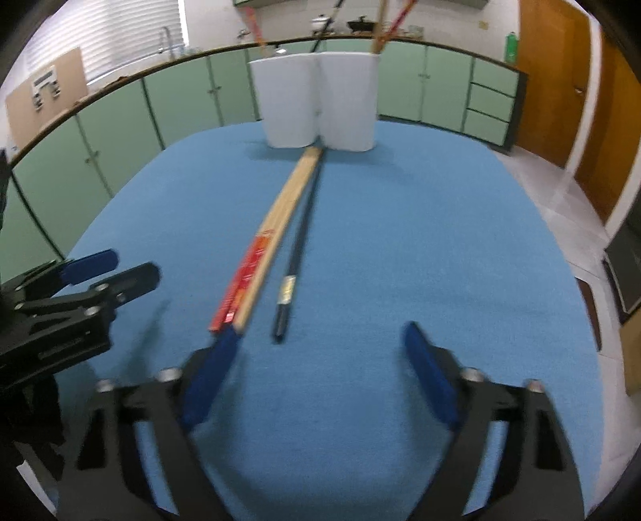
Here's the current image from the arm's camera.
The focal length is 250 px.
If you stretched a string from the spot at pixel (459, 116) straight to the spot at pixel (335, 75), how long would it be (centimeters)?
About 190 cm
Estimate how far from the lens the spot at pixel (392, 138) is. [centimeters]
About 30 cm
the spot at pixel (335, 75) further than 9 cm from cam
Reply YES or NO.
YES
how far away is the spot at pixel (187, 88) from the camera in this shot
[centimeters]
About 107 cm
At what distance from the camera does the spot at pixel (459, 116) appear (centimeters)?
About 145 cm
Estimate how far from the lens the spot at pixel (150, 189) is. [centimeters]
About 27 cm
